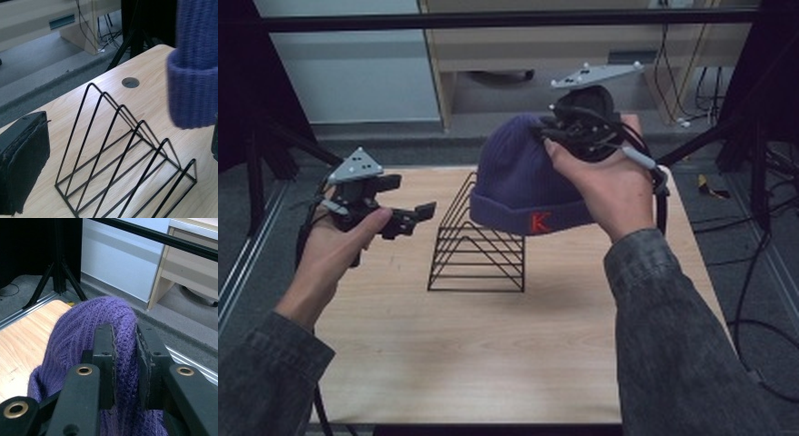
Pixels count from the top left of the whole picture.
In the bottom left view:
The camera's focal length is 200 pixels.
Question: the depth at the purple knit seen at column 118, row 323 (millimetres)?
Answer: Approx. 115 millimetres

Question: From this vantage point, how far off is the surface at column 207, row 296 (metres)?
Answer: Approx. 1.747 metres

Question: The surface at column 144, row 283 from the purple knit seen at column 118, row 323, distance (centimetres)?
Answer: Approx. 148.1 centimetres

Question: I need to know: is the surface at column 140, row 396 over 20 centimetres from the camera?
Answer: Nope

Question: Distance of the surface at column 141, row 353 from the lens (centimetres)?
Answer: Approx. 8.7 centimetres

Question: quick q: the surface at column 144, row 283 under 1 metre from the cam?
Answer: Nope

